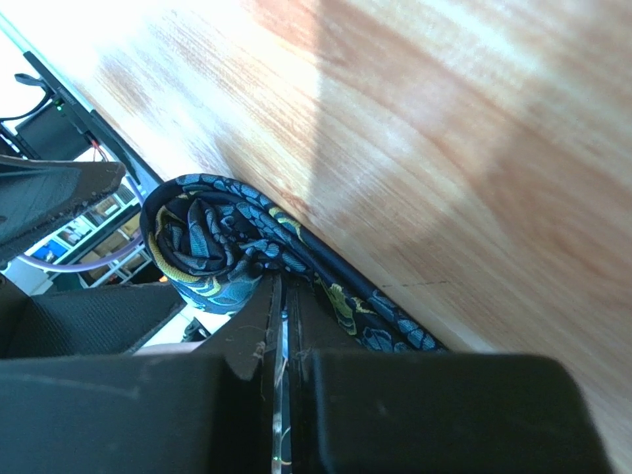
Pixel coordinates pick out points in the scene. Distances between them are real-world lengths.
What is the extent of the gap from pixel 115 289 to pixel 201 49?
13.9 cm

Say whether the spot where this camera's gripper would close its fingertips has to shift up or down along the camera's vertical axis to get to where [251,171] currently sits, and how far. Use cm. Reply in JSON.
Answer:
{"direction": "up", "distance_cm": 3.7}

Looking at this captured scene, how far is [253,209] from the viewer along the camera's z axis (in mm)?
138

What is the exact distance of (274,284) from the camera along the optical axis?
0.427 ft

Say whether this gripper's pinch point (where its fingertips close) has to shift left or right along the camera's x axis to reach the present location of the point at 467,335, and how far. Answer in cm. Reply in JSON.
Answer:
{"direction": "right", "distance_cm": 4.2}

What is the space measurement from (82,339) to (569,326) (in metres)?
0.183

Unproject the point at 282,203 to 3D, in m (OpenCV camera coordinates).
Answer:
(-0.010, -0.010, 0.128)

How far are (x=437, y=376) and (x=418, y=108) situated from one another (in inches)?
1.30

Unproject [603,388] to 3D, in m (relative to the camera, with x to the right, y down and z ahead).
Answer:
(0.043, 0.023, 0.066)

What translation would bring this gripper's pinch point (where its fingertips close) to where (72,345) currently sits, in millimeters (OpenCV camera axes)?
(-95, 30, 27)

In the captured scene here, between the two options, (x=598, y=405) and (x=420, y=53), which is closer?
(x=420, y=53)

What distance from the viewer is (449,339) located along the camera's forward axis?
100 mm

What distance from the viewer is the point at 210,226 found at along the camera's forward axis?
0.144m

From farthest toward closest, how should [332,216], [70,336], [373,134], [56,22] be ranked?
[56,22] → [70,336] → [332,216] → [373,134]

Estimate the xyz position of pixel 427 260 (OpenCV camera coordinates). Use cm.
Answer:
(2.0, 0.4, 8.0)

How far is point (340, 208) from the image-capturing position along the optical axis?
3.74 inches

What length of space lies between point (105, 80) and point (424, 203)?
21.6cm

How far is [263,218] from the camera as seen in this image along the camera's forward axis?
13.5 cm

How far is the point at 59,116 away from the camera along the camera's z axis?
0.441 m

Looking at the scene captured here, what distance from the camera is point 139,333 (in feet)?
0.583

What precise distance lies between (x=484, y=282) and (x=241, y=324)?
0.053 m

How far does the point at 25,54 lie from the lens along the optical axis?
0.467m

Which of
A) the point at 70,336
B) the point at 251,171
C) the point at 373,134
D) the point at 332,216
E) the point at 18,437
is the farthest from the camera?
the point at 70,336

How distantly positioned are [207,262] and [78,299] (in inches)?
3.69

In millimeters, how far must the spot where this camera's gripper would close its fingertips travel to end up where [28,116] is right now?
445

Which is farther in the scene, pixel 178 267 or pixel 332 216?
pixel 178 267

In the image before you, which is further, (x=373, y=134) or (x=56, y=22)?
(x=56, y=22)
